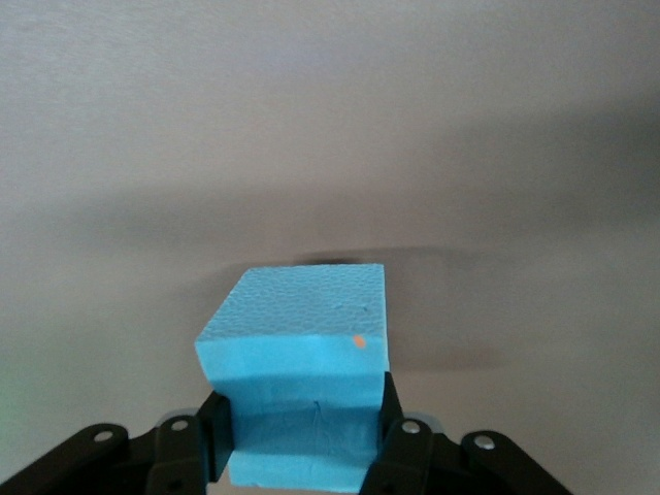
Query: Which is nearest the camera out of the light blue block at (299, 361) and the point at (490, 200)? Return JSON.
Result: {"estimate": "light blue block at (299, 361)"}
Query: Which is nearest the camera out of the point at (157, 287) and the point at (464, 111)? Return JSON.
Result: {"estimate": "point at (464, 111)"}
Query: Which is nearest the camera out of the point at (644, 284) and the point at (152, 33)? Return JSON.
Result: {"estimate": "point at (152, 33)"}
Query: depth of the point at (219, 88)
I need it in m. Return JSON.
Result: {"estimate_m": 0.174}
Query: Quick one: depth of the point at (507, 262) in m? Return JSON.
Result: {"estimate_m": 0.199}
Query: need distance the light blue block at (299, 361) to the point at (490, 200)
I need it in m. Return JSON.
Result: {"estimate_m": 0.121}
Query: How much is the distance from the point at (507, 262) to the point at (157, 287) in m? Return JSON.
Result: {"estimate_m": 0.184}
